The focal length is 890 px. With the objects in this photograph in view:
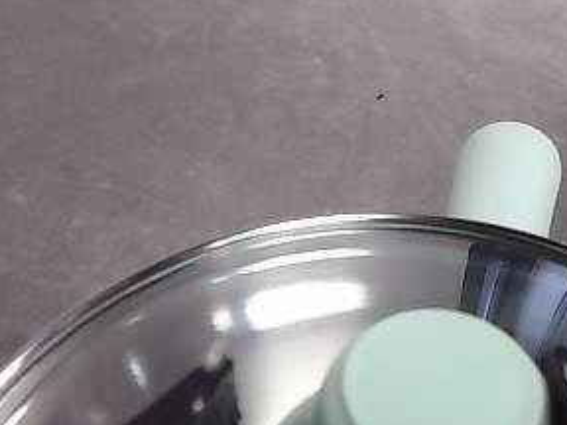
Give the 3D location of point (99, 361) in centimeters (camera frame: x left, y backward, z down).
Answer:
(3.3, -17.0, 2.7)

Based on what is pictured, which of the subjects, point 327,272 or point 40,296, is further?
point 40,296

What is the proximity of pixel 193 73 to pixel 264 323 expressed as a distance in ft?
1.166

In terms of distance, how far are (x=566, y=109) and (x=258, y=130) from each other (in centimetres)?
17.2

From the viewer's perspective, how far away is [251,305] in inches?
6.98

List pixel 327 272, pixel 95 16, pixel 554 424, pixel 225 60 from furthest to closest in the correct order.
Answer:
1. pixel 95 16
2. pixel 225 60
3. pixel 327 272
4. pixel 554 424

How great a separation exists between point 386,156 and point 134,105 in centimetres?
13.9

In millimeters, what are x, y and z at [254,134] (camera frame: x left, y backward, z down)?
(15, -468, -41)

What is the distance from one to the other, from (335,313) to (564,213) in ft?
0.903

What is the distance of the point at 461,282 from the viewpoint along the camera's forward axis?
0.575 feet

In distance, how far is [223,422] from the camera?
117 millimetres

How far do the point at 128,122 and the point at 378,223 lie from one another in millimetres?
311

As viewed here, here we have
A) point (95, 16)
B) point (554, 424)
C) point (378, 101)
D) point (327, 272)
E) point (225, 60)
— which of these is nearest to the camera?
point (554, 424)

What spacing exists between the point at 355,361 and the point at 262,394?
0.192ft

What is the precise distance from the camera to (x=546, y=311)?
16.8 cm

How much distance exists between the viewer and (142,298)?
17.8cm

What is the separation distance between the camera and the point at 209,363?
0.119 metres

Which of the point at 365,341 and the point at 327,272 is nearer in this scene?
the point at 365,341

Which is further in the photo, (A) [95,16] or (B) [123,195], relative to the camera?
(A) [95,16]

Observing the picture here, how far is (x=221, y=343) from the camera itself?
0.568 feet

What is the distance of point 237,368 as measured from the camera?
0.555 feet

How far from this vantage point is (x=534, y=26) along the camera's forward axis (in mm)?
558

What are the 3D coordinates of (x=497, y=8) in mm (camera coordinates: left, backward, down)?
(-140, -574, -135)
